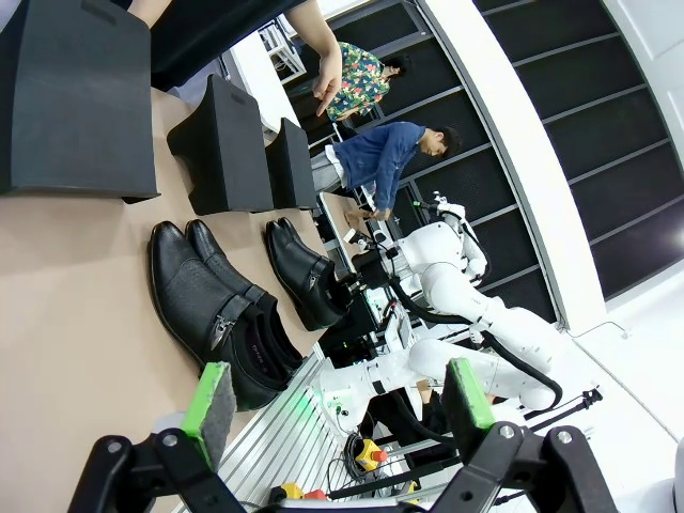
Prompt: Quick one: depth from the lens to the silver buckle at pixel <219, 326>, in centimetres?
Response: 44

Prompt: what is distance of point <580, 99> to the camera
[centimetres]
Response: 402

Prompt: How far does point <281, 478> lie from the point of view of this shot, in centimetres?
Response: 75

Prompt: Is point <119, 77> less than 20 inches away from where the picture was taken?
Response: yes

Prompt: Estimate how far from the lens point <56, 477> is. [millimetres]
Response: 217

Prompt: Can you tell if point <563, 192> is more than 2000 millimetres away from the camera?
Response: yes

